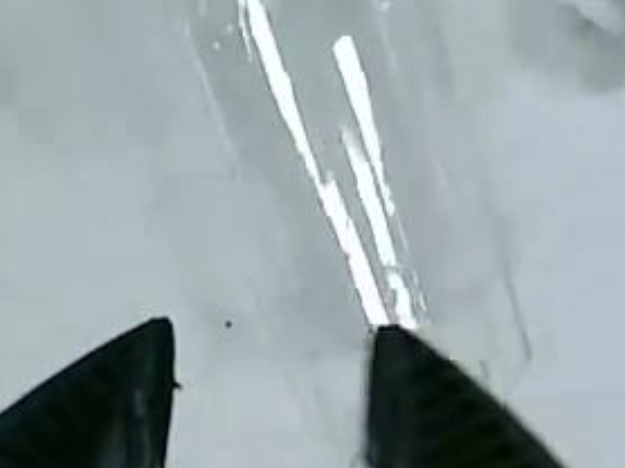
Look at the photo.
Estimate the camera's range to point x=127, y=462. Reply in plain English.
In camera coordinates, point x=127, y=462 has a depth of 12.3 centimeters.
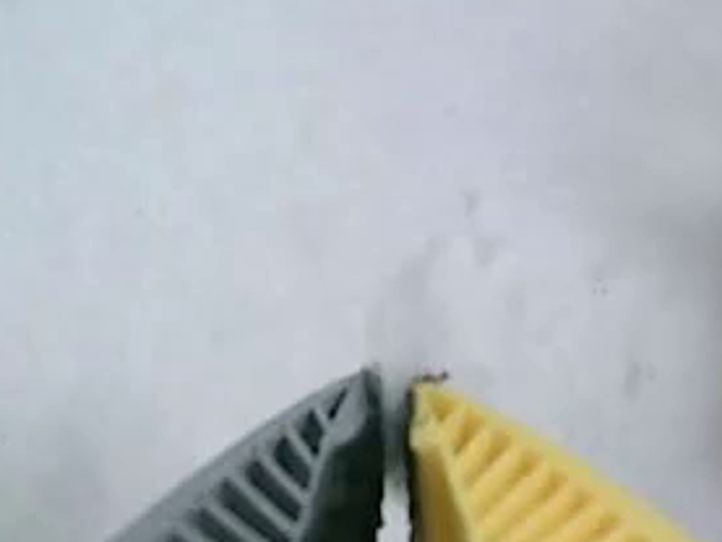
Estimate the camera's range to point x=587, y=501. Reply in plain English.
In camera coordinates, point x=587, y=501 has a depth of 10.6 centimeters.
